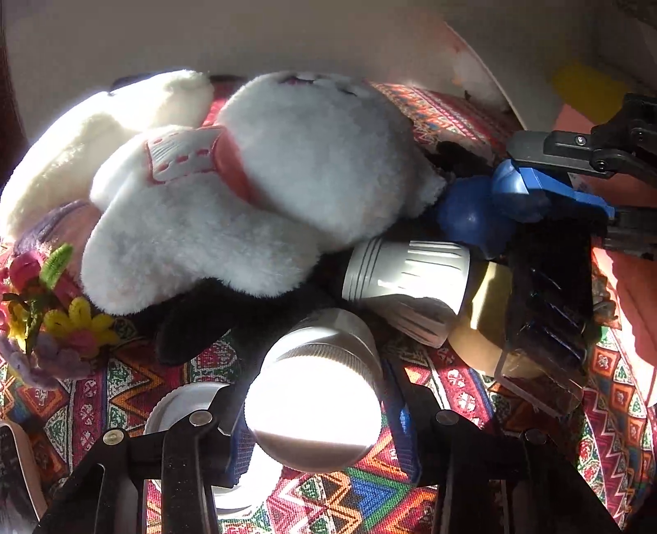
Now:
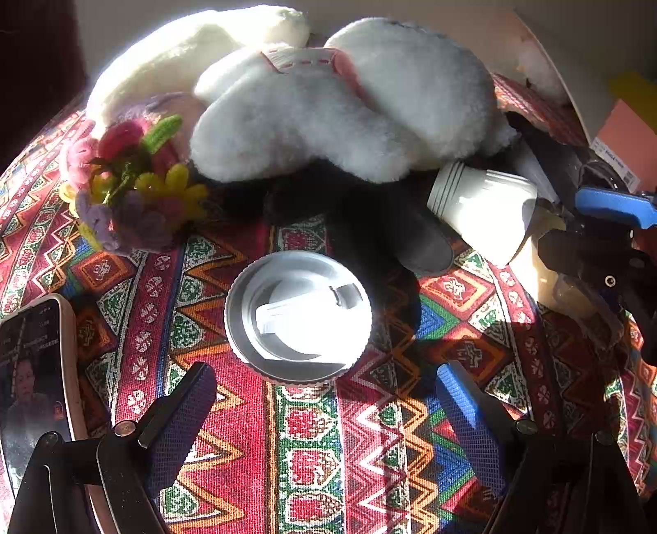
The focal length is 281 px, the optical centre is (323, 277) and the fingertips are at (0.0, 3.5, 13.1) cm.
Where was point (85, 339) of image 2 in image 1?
[42, 462]
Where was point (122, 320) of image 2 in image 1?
[67, 448]
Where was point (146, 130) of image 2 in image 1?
[42, 263]
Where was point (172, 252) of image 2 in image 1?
[97, 377]
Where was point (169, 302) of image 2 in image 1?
[102, 430]
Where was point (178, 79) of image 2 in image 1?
[74, 184]
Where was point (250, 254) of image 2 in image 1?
[166, 377]
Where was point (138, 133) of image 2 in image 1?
[36, 266]
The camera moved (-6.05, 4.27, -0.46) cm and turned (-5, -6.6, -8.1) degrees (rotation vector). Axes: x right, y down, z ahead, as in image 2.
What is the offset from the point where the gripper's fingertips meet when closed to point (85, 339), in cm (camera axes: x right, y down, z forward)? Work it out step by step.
Match in image 1: (42, 462)
Lens distortion: too large to triangulate
Depth ≈ 12.8 cm
Right of the camera ≈ -15.0 cm
Down from the camera ≈ 3.9 cm
From the fingertips = (right, down, depth) − fingertips = (-15.0, 3.9, 12.8) − (0.0, 3.5, 13.1) = (-15.0, 0.4, -0.3) cm
Between the fingers? no
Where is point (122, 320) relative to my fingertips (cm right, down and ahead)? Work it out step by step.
Match in image 1: (67, 448)
Lens distortion: too large to triangulate
Depth ≈ 13.9 cm
Right of the camera ≈ -12.2 cm
Down from the camera ≈ 2.6 cm
From the fingertips = (right, down, depth) − fingertips = (-12.2, 2.6, 13.9) − (0.0, 3.5, 13.1) = (-12.2, -0.9, 0.8) cm
Between the fingers? no
